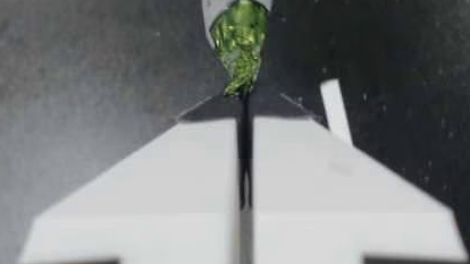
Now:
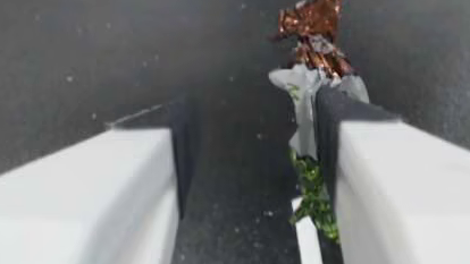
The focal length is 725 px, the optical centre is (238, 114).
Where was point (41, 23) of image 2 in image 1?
out of view
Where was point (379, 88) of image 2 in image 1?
out of view
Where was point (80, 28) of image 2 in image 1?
out of view
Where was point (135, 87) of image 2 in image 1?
out of view
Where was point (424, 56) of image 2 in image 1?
out of view
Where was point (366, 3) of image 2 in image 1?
out of view
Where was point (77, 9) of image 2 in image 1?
out of view
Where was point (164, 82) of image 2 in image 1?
out of view
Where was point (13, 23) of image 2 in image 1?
out of view
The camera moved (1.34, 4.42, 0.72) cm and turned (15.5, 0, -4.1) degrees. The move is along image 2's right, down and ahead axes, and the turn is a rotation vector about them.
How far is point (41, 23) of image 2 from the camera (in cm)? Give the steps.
In image 1: out of view, so can't triangulate
Depth ≈ 46.4 cm
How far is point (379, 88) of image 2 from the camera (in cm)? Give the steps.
In image 1: out of view, so can't triangulate
Depth ≈ 37.7 cm
